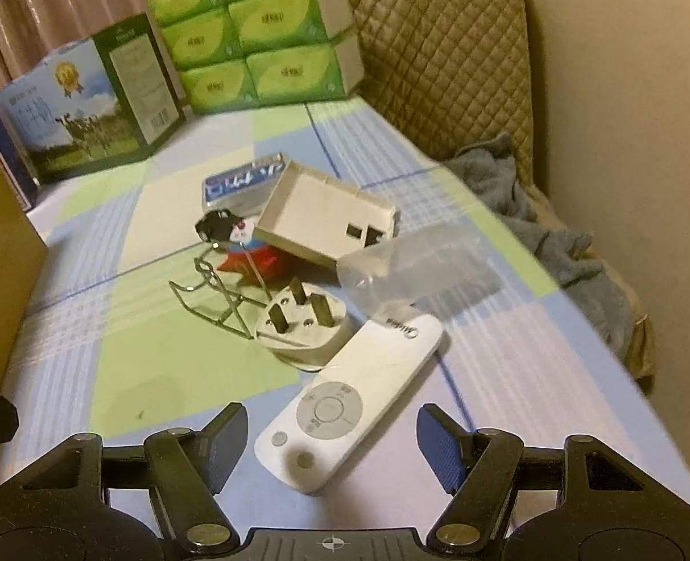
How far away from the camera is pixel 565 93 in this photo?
2.408 ft

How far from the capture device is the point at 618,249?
0.75m

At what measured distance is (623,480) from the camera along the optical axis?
0.07m

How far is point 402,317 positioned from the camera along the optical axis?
9.13 inches

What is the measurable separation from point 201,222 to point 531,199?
2.208ft

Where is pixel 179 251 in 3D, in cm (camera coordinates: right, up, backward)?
(-14.5, 2.7, -35.5)

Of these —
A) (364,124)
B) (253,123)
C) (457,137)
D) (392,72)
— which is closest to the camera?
(364,124)

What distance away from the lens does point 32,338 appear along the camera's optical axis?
0.31 metres

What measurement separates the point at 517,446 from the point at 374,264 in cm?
17.0

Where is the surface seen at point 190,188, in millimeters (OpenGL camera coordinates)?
(-168, 103, -438)

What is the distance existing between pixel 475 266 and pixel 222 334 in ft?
0.55

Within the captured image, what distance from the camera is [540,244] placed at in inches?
24.32

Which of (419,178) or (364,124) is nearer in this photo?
(419,178)

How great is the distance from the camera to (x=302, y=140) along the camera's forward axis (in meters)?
0.46

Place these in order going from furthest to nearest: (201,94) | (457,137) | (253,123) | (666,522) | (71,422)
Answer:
(457,137)
(201,94)
(253,123)
(71,422)
(666,522)

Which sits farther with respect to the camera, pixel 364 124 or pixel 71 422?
pixel 364 124

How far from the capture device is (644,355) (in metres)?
0.62

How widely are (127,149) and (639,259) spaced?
35.85 inches

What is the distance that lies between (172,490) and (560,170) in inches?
39.19

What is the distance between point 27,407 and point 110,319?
103 millimetres

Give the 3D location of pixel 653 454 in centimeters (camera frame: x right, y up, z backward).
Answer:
(15.2, -8.1, -15.4)

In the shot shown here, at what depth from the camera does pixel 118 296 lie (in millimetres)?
328

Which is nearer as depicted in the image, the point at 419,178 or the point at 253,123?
the point at 419,178
